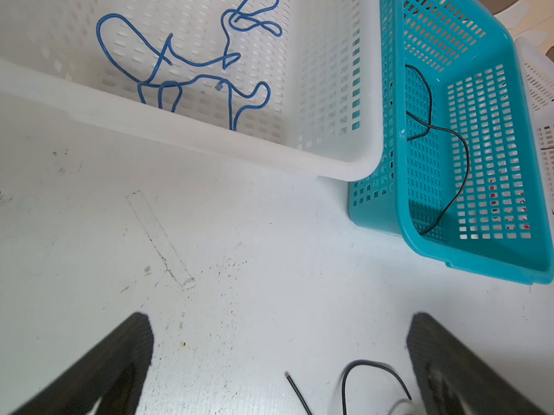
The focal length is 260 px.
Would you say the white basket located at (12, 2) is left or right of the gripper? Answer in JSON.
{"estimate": "left"}
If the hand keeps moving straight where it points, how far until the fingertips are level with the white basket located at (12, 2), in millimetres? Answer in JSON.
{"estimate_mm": 106}
